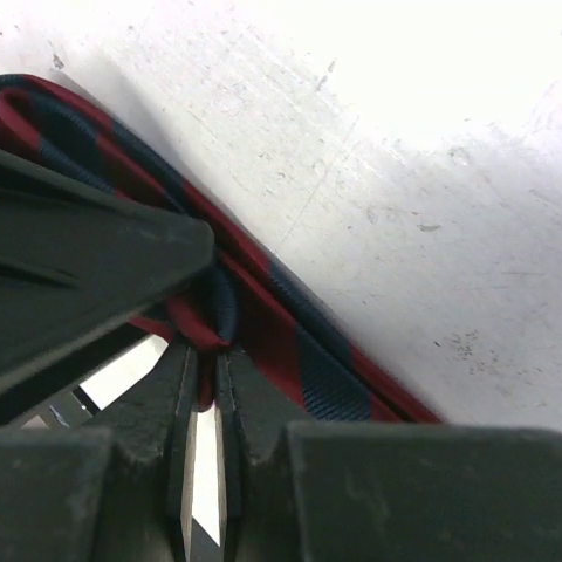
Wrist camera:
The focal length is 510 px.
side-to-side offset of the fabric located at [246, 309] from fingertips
11mm right to line up with the fabric located at [246, 309].
